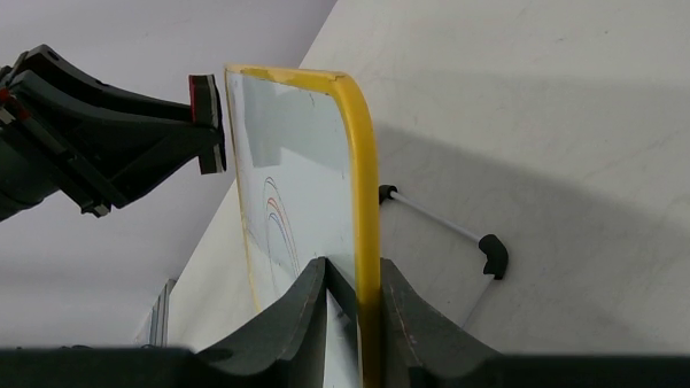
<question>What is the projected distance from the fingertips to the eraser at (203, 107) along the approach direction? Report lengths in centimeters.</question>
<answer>18.2 cm</answer>
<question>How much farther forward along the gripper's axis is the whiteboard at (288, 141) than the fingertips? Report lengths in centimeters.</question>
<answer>5.1 cm</answer>
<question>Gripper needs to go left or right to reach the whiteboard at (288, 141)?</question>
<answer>left</answer>
